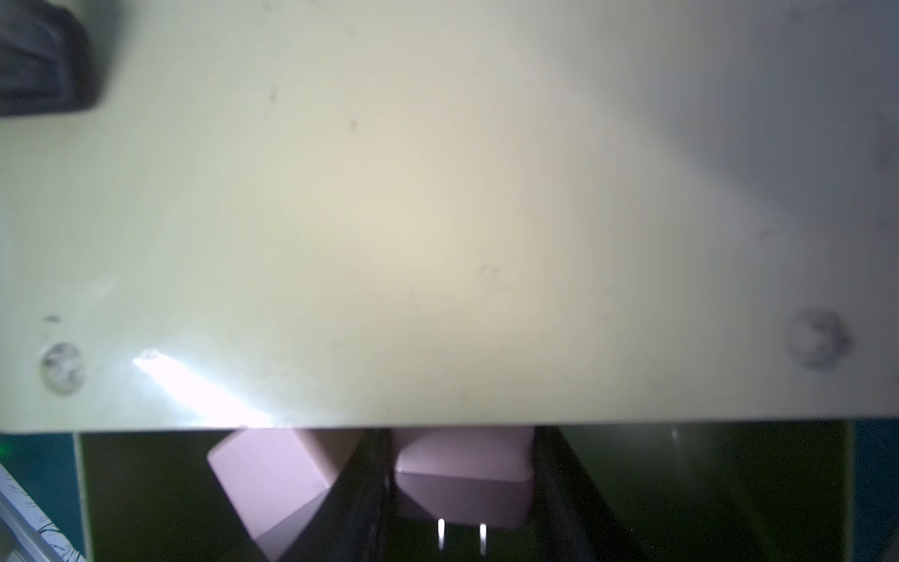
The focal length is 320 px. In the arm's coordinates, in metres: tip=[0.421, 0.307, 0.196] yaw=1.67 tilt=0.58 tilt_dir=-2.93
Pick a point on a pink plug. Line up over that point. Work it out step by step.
Pink plug: pixel (462, 481)
Going straight down, the gripper lands at: (464, 455)
Error right in the picture: about 0.001 m
Error up in the picture: about -0.003 m
Picture right, in the arm's axes = (cos(yaw), sin(yaw)) = (cos(1.67), sin(1.67)) = (-0.099, 0.995)
Picture up, in the arm's axes = (-sin(yaw), cos(yaw)) = (-0.995, -0.099)
Move = error right * picture right + error up * picture up = 0.001 * (-0.099, 0.995) + (-0.003) * (-0.995, -0.099) = (0.003, 0.001) m
Target = tip + move = (0.421, 0.307) + (0.003, 0.001) = (0.424, 0.308) m
Distance to move = sqrt(0.003^2 + 0.001^2) = 0.003 m
Lined up to begin with (within 0.02 m)? 0.003 < 0.02, so yes
